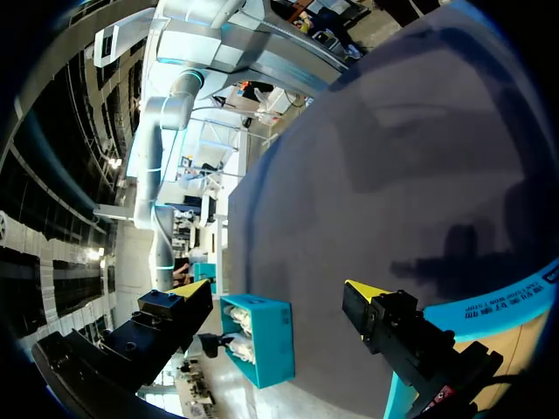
closest to lens, pixel (x=154, y=311) or pixel (x=238, y=151) = Pixel (x=154, y=311)
direct distance pixel (x=317, y=249)–pixel (x=183, y=101) = 62.9 centimeters
pixel (x=358, y=337) z-depth = 31.6 centimeters
pixel (x=293, y=97) range from camera = 206.2 centimeters
distance camera to pixel (x=183, y=101) = 47.5 centimeters
closer: pixel (x=317, y=249) or pixel (x=370, y=221) = Pixel (x=370, y=221)
real distance pixel (x=238, y=151) to pixel (x=154, y=311) = 354.7 centimeters
